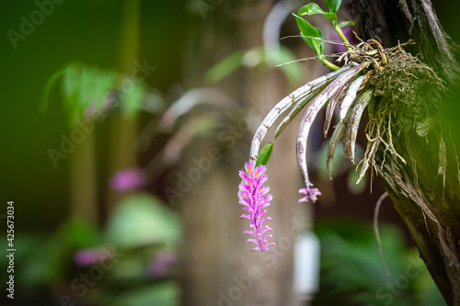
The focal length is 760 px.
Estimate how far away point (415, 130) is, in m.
0.605
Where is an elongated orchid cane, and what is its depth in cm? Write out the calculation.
Position in the image: (308, 123)
Opposite edges: (299, 200), (362, 62)
Size in the image = √((362 − 299)² + (200 − 62)²) = 152 px
Real size ≈ 11.5 cm
Depth = focal length × real size / size in the image = 760 × 11.5 / 152 = 57.5 cm
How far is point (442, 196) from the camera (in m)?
0.604
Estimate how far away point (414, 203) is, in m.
0.606
